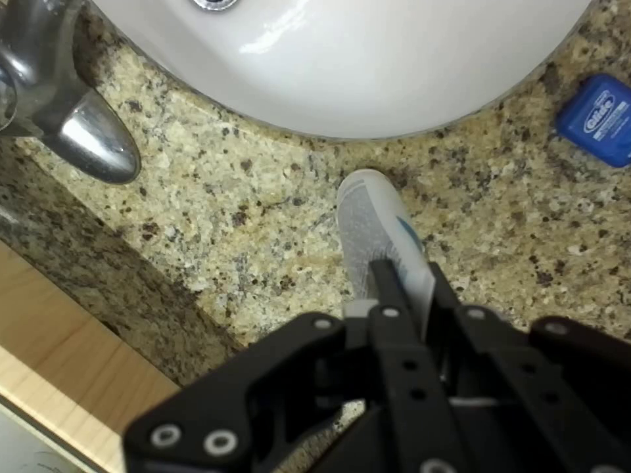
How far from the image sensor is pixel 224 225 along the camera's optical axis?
1.155ft

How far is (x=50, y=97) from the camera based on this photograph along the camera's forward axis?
0.290m

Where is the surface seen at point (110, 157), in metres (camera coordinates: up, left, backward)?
(0.053, 0.139, -0.330)

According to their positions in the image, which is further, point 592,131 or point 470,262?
point 470,262

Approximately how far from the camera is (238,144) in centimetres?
32.8

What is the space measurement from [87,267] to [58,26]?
146mm

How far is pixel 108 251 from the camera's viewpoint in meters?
0.343

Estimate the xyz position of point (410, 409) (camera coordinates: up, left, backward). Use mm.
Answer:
(-30, -16, -83)

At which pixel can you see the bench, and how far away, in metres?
(257, 224), 0.350 metres

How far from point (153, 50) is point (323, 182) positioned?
0.139 metres

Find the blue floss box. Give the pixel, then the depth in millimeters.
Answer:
(612, 119), 282 millimeters

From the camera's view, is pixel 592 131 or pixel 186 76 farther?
pixel 186 76

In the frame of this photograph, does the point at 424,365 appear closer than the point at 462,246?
Yes

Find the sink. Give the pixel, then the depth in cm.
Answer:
(362, 118), 31.4 cm

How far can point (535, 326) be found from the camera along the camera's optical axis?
12.2 cm

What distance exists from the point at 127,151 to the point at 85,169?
3.2cm

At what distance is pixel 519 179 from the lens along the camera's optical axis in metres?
0.319

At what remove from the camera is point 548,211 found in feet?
1.067

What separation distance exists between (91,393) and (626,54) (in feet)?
1.180

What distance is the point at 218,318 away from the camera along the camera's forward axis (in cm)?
38.3

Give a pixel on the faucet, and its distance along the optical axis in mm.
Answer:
(34, 86), 274 mm
